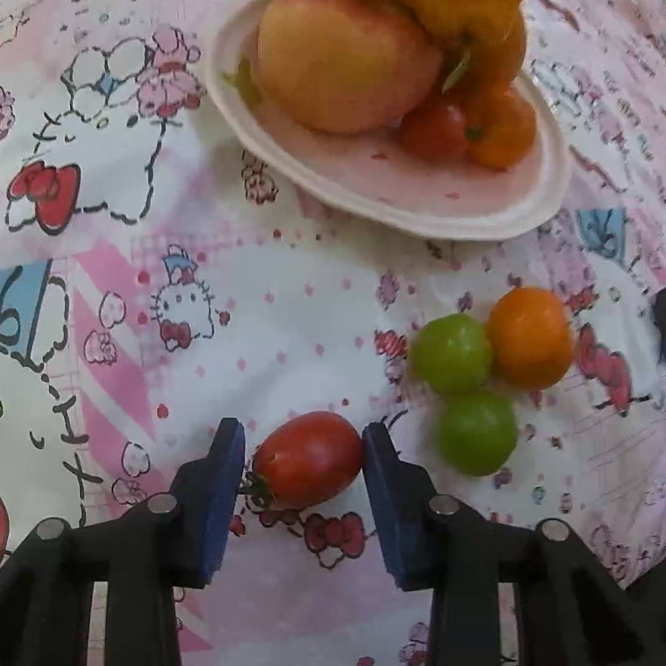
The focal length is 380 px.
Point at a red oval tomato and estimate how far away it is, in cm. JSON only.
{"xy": [309, 458], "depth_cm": 11.1}
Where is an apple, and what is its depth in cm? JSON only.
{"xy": [342, 53], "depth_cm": 10.9}
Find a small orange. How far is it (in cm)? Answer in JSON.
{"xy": [529, 337], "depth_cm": 13.1}
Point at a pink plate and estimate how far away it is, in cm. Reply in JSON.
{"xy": [485, 209], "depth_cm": 15.7}
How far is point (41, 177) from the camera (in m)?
0.130
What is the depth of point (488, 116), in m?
0.145
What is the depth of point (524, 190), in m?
0.160
